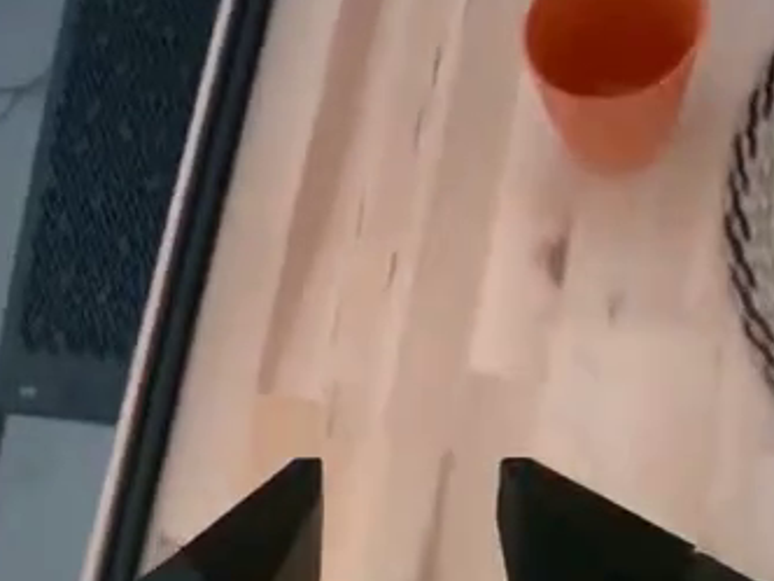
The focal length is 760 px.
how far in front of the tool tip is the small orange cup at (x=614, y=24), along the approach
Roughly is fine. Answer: 32 cm.
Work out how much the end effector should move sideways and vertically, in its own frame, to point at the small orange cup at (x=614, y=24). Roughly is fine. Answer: 12 cm to the right / 9 cm up.
